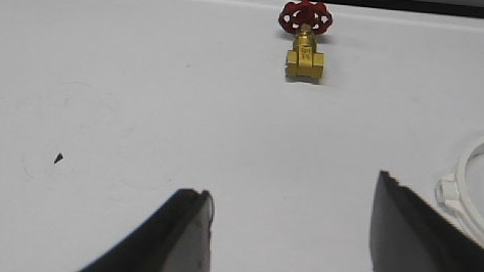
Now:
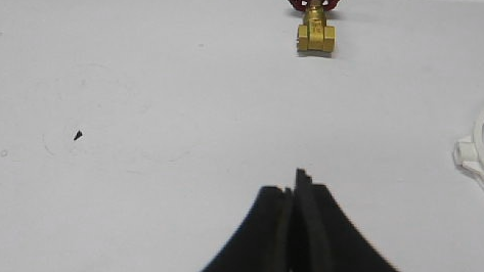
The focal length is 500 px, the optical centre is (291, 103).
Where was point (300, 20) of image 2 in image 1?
[290, 44]
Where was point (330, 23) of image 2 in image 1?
[320, 48]
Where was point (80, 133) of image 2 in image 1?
[60, 156]
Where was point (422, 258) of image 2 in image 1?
out of view
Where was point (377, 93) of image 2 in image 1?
[363, 123]
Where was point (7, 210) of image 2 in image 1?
out of view
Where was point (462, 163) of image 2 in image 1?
[443, 201]
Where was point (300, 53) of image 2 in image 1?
[288, 78]
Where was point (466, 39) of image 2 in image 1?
[454, 69]
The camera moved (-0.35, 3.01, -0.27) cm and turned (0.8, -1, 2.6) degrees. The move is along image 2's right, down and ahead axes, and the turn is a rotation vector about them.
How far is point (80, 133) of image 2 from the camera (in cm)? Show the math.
In image 1: (60, 156)
Lens distortion: small
Corrected for the turn = (60, 156) rotated by (-0.8, 1, -2.6) degrees = (73, 173)
Parallax in y = 173 - 133 = 40 px
Pixels from centre = 173 - 103 = 70 px
Depth = (focal length * move down - pixels from centre * move ahead) / parallax = (500 * 3.01 - 70 * (-0.27)) / 40 = (1505 - (-18.9)) / 40 = 1523.9 / 40 = 38.1 cm
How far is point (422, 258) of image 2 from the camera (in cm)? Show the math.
In image 1: out of view, so can't triangulate
Estimated depth ≈ 33.8 cm
